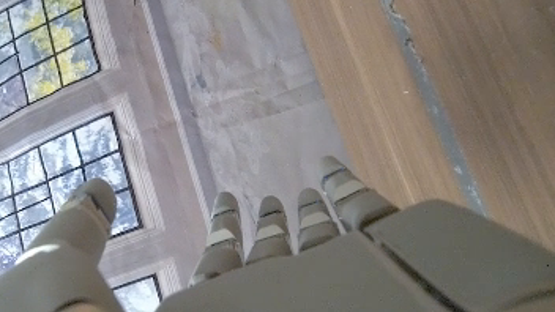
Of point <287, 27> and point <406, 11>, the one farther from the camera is point <287, 27>.
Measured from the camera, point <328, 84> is 47.2 centimeters away.
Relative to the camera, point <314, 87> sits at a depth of 51.9 centimeters.
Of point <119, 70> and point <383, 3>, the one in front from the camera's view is point <383, 3>.
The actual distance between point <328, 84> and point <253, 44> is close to 12.9 centimeters.
